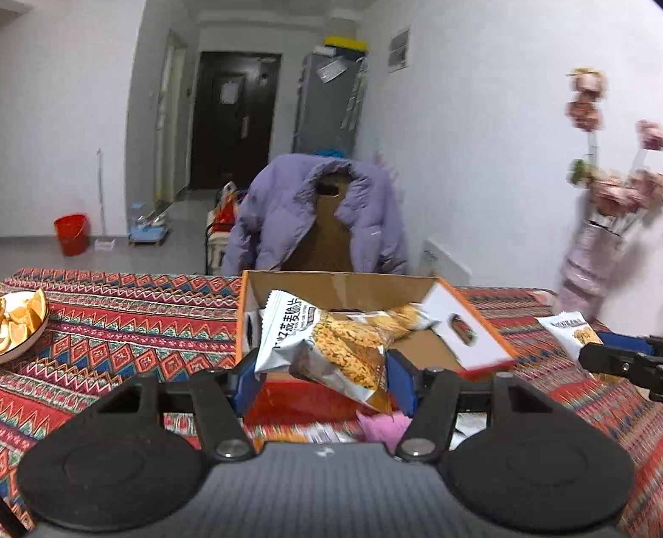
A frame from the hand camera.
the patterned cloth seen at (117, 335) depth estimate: 0.361 m
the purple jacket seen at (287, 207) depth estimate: 1.108 m
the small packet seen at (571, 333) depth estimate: 0.181 m
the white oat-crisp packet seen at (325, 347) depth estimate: 0.133 m
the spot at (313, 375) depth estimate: 0.133 m
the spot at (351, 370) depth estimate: 0.130 m
